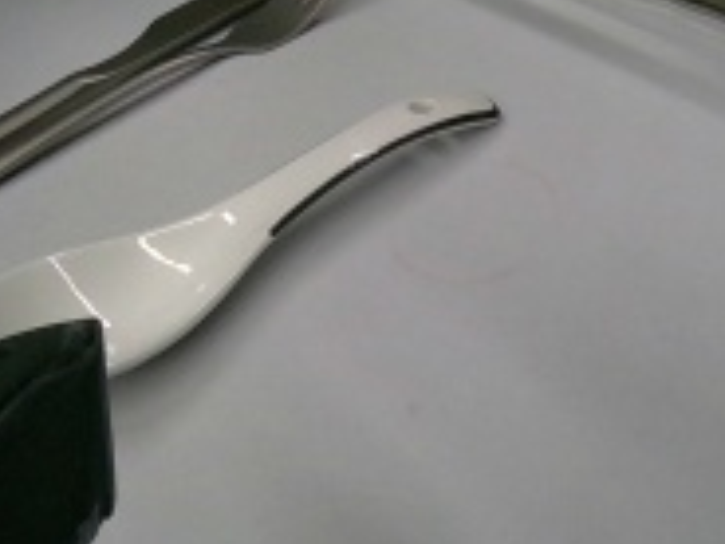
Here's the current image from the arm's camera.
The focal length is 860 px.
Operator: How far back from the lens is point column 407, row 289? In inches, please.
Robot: about 7.4 in
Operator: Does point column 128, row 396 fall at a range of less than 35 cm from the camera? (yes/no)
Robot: yes
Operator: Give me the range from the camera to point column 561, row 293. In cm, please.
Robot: about 17.6 cm
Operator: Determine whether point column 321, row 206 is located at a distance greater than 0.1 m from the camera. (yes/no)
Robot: yes
